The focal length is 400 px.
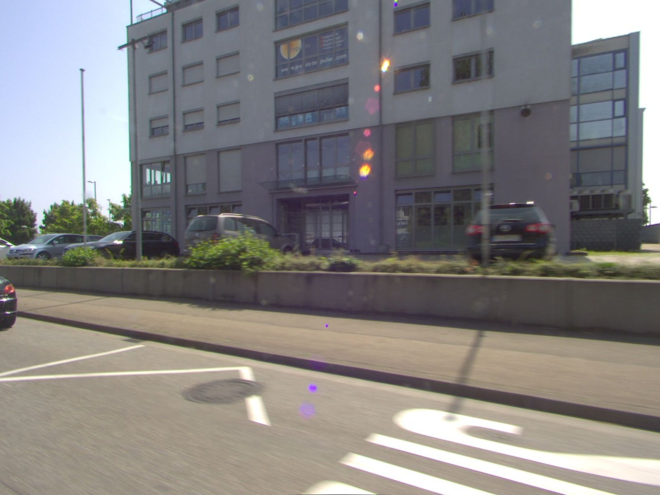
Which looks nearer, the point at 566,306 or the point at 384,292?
the point at 566,306

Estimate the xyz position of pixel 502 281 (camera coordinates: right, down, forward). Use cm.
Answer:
(307, 58, 716)

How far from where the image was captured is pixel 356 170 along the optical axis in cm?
2239

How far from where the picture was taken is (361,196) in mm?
22248

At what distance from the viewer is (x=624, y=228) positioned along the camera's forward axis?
71.2 ft

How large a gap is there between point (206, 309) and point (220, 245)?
2454 millimetres

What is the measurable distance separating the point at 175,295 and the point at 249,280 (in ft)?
9.56

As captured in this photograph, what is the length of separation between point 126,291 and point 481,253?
35.6 feet

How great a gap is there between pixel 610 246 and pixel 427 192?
10.8m

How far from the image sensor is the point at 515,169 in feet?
61.5

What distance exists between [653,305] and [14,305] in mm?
11459

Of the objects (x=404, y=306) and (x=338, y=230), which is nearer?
(x=404, y=306)

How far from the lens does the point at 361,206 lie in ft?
73.0

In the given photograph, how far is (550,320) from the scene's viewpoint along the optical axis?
264 inches

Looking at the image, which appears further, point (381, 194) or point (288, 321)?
point (381, 194)

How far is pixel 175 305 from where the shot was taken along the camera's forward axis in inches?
420

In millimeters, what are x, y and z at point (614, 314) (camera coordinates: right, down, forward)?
(4465, 1003, 6253)

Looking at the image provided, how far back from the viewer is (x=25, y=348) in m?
6.73

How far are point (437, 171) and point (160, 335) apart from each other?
53.7 feet

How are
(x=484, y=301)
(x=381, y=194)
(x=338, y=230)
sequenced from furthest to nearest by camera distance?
1. (x=338, y=230)
2. (x=381, y=194)
3. (x=484, y=301)

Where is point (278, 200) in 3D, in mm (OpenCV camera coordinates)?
(-3140, -2774, 24916)

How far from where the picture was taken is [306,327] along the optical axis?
24.8 ft

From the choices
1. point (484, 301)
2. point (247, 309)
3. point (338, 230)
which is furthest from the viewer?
point (338, 230)
